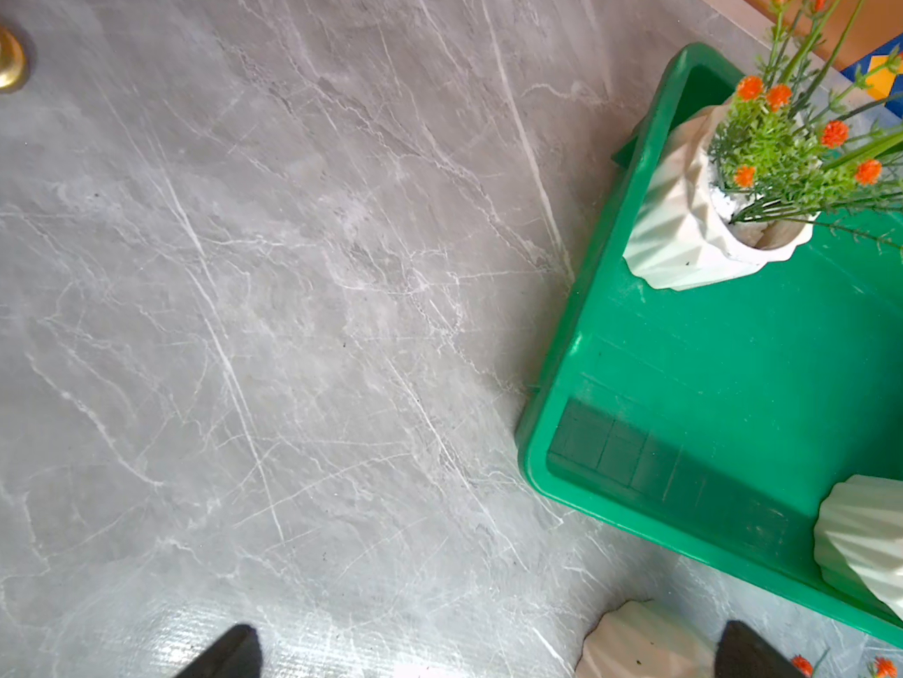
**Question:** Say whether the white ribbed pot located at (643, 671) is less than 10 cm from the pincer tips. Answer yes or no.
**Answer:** No

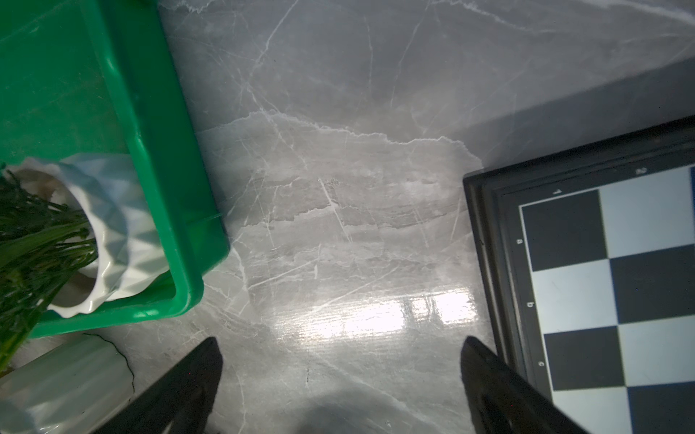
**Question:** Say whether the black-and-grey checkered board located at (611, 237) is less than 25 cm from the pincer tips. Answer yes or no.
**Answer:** Yes

